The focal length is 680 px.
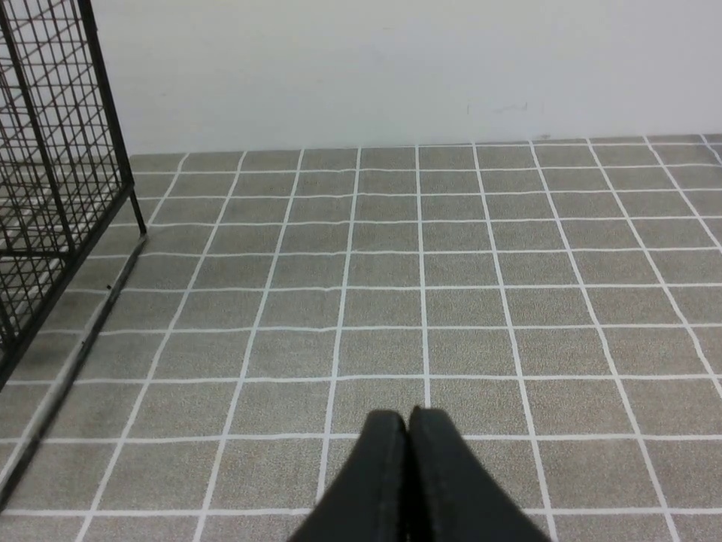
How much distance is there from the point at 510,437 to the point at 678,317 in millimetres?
146

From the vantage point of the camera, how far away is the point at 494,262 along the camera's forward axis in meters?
0.46

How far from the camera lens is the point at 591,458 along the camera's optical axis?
323 mm

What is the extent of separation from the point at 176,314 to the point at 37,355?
0.08 metres

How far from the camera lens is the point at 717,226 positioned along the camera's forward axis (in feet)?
1.58

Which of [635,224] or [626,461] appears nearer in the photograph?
[626,461]

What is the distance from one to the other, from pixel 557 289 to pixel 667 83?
0.26 m

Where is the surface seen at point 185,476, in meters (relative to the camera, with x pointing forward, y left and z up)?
(0.328, 0.084, -0.098)

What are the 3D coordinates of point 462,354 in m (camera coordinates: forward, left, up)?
(0.387, -0.058, -0.048)

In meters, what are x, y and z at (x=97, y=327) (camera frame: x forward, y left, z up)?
(0.428, 0.162, -0.035)

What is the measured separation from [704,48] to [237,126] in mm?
395

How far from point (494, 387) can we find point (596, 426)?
5.5cm

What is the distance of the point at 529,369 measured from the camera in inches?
14.69

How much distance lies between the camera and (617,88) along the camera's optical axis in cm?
57.6

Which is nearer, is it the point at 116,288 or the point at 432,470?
the point at 432,470

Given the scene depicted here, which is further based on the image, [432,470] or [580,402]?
[580,402]

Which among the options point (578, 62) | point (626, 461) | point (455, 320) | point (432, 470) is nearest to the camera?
point (432, 470)

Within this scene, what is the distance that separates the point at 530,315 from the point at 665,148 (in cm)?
26.3

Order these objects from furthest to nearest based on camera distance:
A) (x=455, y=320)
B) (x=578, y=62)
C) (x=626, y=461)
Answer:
(x=578, y=62) > (x=455, y=320) > (x=626, y=461)

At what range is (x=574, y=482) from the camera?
311 millimetres

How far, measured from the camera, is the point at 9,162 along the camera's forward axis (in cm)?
58.8

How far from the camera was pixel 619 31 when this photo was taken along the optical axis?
0.55m

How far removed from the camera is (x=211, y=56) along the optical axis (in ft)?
1.85
